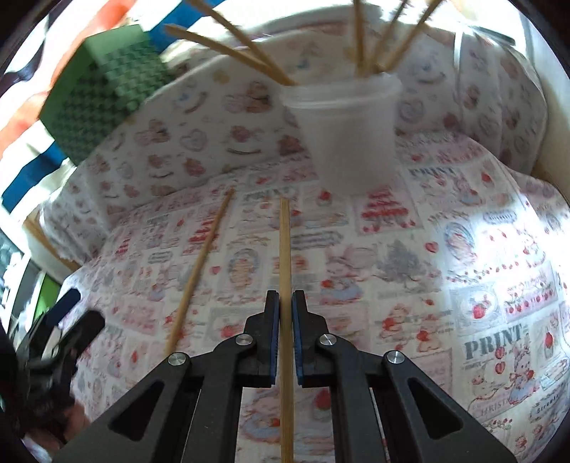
- How long would a straight line from the surface at x=313, y=383 to the surface at x=345, y=90 be (cm)? Tell me briefly.
- Around 15.1 cm.
- Estimate the distance from the camera to the surface at x=331, y=254. (Unit: cm) Tell me briefly.
- About 15.9 cm.
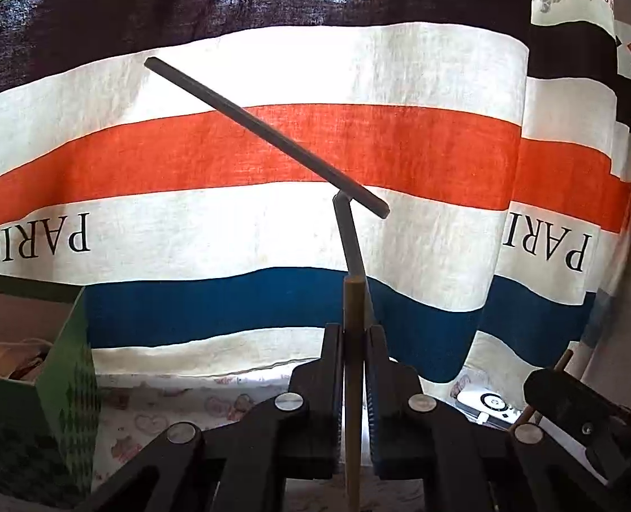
- How long would a straight line from the surface at x=616, y=66 to the surface at x=273, y=333 be (cm)? Tell me briefly.
- Around 44.6 cm.
- Estimate the distance from the camera to the surface at x=203, y=121. (Unit: cm) Tell me briefly.
- About 25.9 cm.
